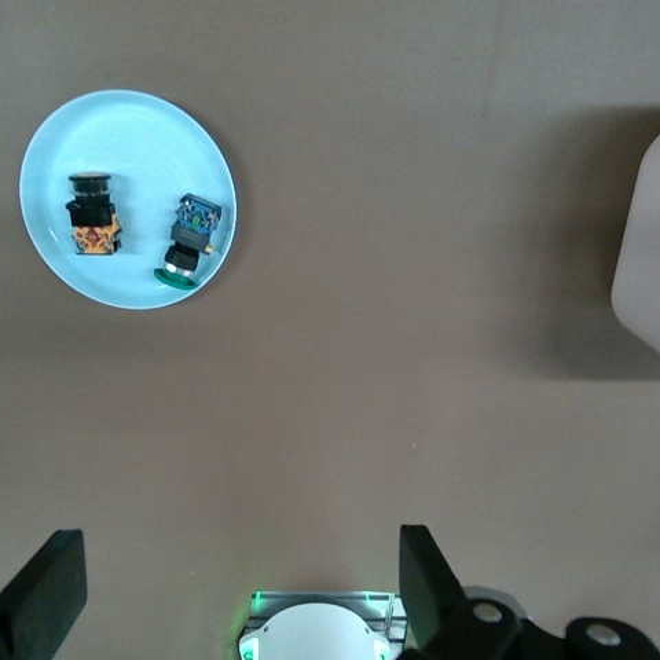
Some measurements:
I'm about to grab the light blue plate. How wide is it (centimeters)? 18.3 centimeters
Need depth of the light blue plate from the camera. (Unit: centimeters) 44.6 centimeters
